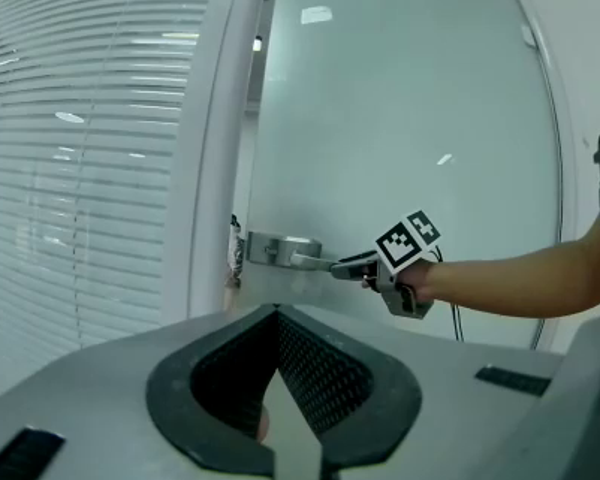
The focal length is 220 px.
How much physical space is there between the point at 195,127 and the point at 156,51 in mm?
162

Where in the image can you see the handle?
(289, 251)

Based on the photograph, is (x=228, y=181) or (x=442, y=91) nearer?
(x=228, y=181)

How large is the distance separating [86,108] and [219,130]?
249 mm

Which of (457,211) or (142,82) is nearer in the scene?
(142,82)

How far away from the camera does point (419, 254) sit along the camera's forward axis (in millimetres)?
327

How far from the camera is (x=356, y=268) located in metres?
0.407

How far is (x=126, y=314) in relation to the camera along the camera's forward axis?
325 mm

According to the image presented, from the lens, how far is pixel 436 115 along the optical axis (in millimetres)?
506

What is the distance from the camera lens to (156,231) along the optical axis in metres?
0.306

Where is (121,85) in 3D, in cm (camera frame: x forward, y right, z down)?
(24.1, -28.5, -24.1)

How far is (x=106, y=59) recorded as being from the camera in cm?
22.0

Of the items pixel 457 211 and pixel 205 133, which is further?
pixel 457 211

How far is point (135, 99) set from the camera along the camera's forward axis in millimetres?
253

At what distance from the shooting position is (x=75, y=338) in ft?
1.031

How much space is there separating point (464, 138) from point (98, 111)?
2.763 ft

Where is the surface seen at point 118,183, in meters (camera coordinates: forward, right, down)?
(0.277, -0.281, -0.080)

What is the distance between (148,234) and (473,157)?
78.3cm
